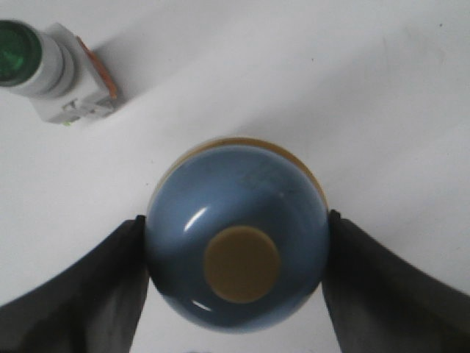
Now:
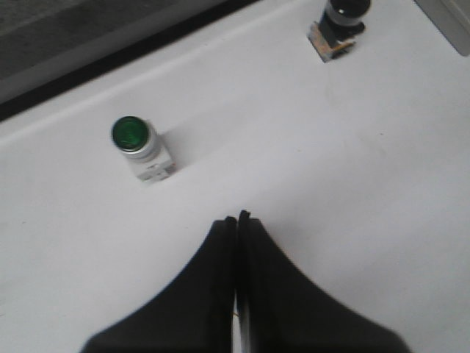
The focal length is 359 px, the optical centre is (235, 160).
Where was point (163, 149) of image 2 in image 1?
[87, 74]
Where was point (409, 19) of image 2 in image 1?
out of view
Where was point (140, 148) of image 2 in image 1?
[30, 77]
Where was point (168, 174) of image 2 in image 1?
[111, 109]
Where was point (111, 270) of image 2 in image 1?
[50, 247]
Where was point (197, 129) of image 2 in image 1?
[153, 33]
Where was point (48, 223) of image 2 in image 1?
out of view
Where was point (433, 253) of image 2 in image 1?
out of view
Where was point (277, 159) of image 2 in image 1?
[277, 76]
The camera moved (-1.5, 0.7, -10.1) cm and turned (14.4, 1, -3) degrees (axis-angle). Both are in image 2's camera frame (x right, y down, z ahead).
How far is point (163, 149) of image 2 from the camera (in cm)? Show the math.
Match in image 1: (87, 74)
Lens distortion: small
Without the rotation = (87, 74) rotated by (-14.4, -1, 3) degrees = (86, 158)
Shift in x = 86 - 163 = -77 px
Pixels from centre = 86 - 235 = -149 px
Depth = (focal length * move right - pixels from centre * move ahead) / shift = (359 * (-1.5) - (-149) * (-10.1)) / (-77) = (-538.5 - 1504.9) / (-77) = -2043.4 / (-77) = 26.5 cm
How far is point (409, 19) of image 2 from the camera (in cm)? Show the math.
Match in image 1: out of view, so can't triangulate
Depth by eye ~ 36.3 cm
